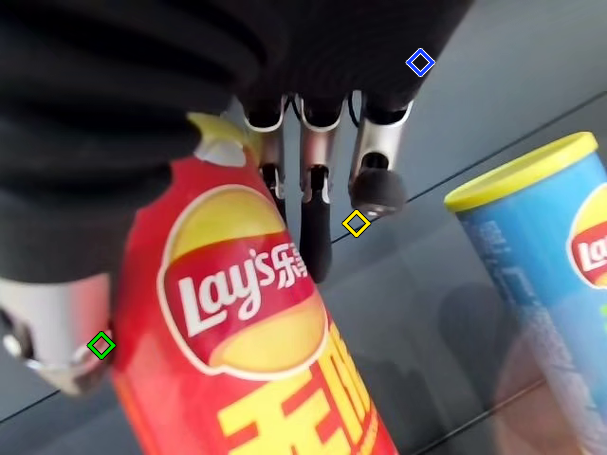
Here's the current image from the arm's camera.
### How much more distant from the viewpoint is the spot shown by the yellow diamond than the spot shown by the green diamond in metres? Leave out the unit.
0.230

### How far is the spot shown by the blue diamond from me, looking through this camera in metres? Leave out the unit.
0.068

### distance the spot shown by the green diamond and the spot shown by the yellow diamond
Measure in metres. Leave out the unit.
0.262

